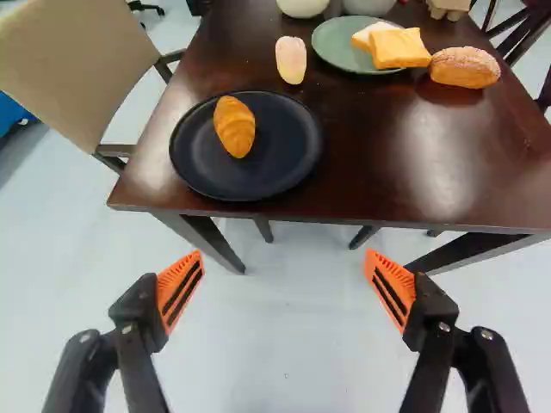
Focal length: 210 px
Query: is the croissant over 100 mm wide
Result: Nope
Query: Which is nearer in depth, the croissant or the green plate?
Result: The croissant
